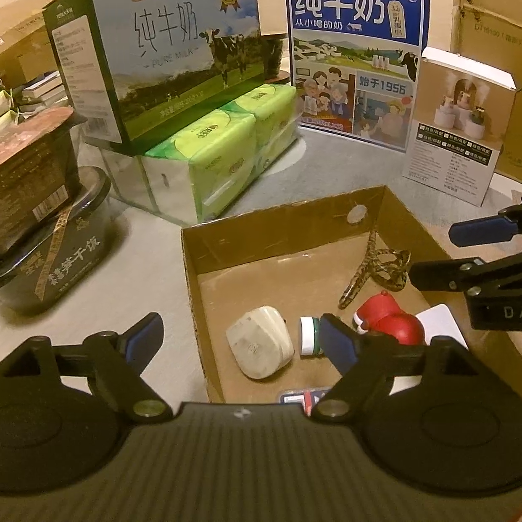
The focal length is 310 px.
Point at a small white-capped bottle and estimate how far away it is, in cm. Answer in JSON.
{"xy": [309, 336], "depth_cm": 22.5}
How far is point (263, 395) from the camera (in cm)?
22.0
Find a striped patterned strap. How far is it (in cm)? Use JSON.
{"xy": [372, 272], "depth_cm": 29.1}
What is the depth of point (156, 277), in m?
0.323
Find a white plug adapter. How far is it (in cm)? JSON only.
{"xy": [261, 341], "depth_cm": 21.6}
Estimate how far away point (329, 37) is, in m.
0.398
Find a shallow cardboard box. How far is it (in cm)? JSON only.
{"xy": [271, 232], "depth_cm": 29.8}
